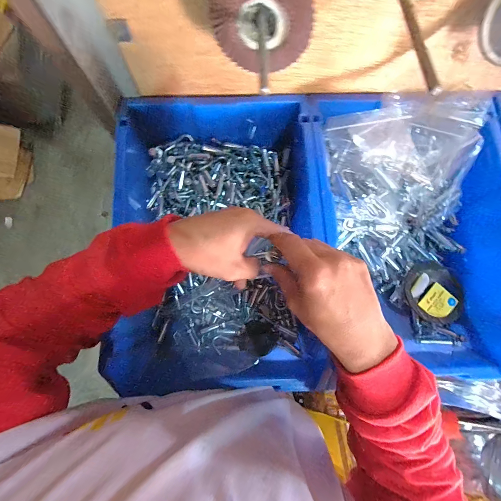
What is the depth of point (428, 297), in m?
0.447
